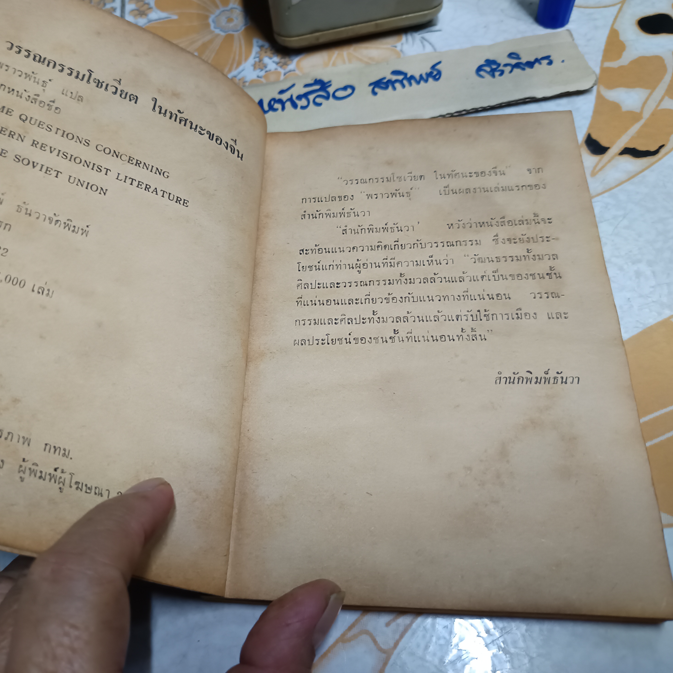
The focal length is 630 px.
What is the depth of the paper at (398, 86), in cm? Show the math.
Edge pixels: (263, 112), (585, 61)
Physical span ≈ 14.3 cm
Span in the image = √((585 - 263)² + (112 - 61)²) = 326 px
Depth = focal length × physical span / span in the image = 630 × 14.3 / 326 = 27.6 cm
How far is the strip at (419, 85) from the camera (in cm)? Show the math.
Edge pixels: (265, 111), (585, 59)
Physical span ≈ 14.3 cm
Span in the image = √((585 - 265)² + (111 - 59)²) = 324 px
Depth = focal length × physical span / span in the image = 630 × 14.3 / 324 = 27.8 cm
